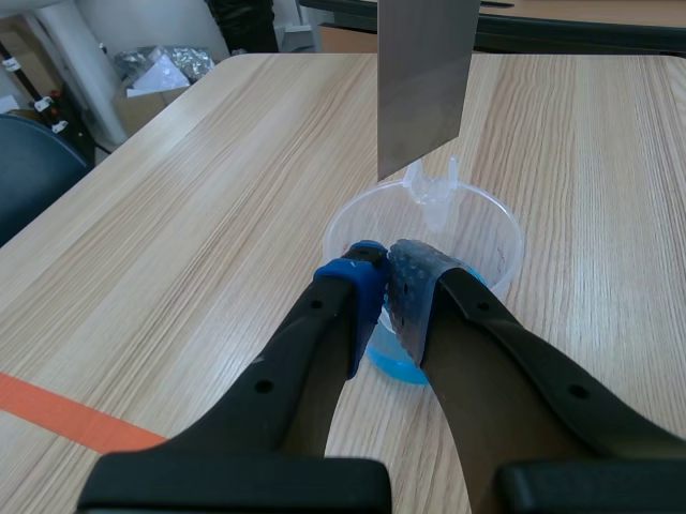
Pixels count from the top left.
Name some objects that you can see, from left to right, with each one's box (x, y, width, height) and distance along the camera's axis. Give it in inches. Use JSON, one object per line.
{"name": "orange tape strip", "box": [0, 373, 166, 80], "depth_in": 10.0}
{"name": "dark blue chair", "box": [0, 115, 92, 132], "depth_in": 18.2}
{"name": "cardboard box", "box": [0, 16, 63, 84], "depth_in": 72.4}
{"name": "cardboard box", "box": [114, 85, 75, 51], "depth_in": 74.8}
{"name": "cardboard box", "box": [319, 24, 58, 30], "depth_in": 32.4}
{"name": "clear plastic cup", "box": [324, 157, 199, 226], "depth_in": 9.2}
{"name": "metal blade", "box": [377, 0, 103, 180], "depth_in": 5.3}

